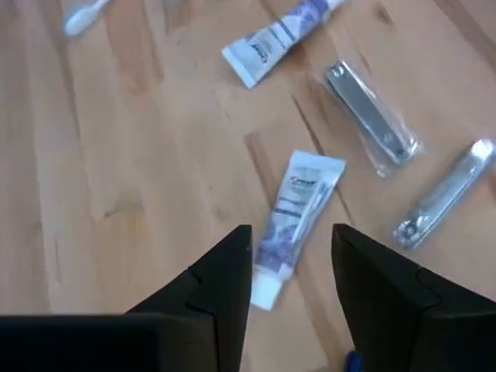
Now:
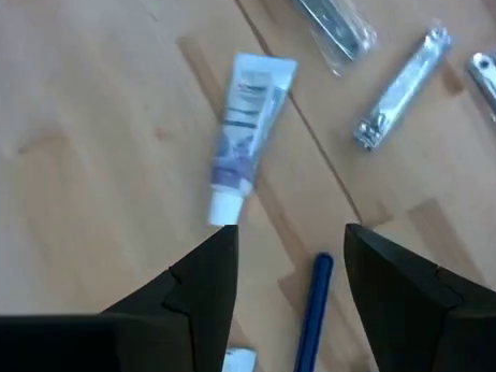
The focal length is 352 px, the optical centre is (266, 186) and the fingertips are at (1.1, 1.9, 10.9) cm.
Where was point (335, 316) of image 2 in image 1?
out of view
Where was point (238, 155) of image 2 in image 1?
[282, 240]
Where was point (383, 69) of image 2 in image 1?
[428, 174]
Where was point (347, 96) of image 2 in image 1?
[390, 196]
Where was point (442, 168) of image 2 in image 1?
[488, 275]
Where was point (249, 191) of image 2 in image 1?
[289, 276]
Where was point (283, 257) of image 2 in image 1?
[317, 350]
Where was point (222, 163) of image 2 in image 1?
[267, 247]
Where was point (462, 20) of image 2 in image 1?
out of view
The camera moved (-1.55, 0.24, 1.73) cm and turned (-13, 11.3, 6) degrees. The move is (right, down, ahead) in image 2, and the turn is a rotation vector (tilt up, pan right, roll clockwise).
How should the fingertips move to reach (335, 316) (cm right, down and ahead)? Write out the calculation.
Match in image 1: out of view, so can't triangulate
Depth by eye ≈ 19.5 cm
Right of the camera = (x − centre x) × depth ÷ focal length = (335 − 266) × 19.5 ÷ 352 = 3.8 cm
Down from the camera = (y − centre y) × depth ÷ focal length = (316 − 186) × 19.5 ÷ 352 = 7.2 cm
Offset = (right, down, depth) − fingertips = (3.8, 7.2, 19.5) − (1.1, 1.9, 10.9) = (2.7, 5.3, 8.6) cm
Between the fingers? no
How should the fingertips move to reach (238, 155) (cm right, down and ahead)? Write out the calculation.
Match in image 1: (282, 240)
Lens distortion: small
With the camera's turn undone = (282, 240) rotated by (13, -11.3, -6) degrees = (214, 161)
Disparity in x = 214 − 238 = -24 px
Pixels from centre = 214 − 266 = -52 px
Depth = (focal length × move right − pixels from centre × move ahead) ÷ disparity = (352 × (-1.55) − (-52) × 1.73) ÷ (-24) = (-545.6 − (-89.96)) ÷ (-24) = -455.64 ÷ (-24) = 19.0 cm
Right of the camera = (x − centre x) × depth ÷ focal length = (238 − 266) × 19.0 ÷ 352 = -1.5 cm
Down from the camera = (y − centre y) × depth ÷ focal length = (155 − 186) × 19.0 ÷ 352 = -1.7 cm
Offset = (right, down, depth) − fingertips = (-1.5, -1.7, 19.0) − (1.1, 1.9, 10.9) = (-2.6, -3.6, 8.1) cm
Between the fingers? no
